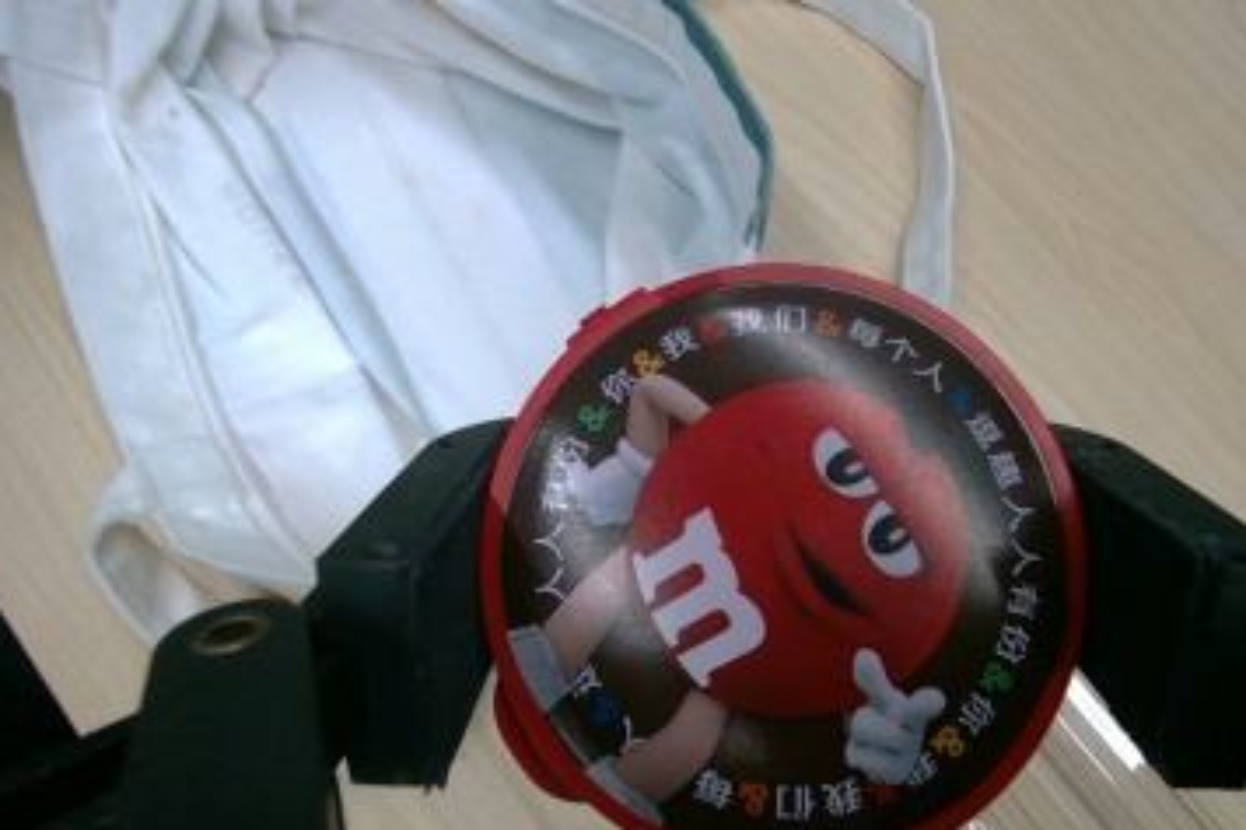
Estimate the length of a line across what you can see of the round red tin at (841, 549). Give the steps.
True size ≈ 6.2 cm
Edges: (484, 549), (1083, 549)
Apparent size = 1083 - 484 = 599 px
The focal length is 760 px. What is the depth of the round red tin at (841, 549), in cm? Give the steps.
Depth = focal length · true size / apparent size = 760 · 6.2 / 599 = 7.9 cm
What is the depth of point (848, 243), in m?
0.329
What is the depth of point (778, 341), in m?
0.079
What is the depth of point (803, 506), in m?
0.078
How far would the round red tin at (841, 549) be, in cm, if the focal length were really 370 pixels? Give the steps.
Depth = focal length · true size / apparent size = 370 · 6.2 / 599 = 3.8 cm
